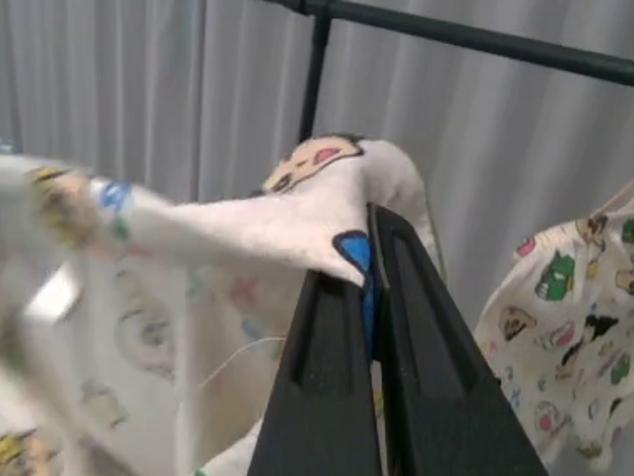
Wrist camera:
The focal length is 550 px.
please estimate depth for pixel 471,120
Measure in m. Number only. 1.30
Find the depth of pixel 219,19. Measure in m. Number only. 1.72
Distance, pixel 219,19 to pixel 399,130? Measure in m. Number only. 0.72
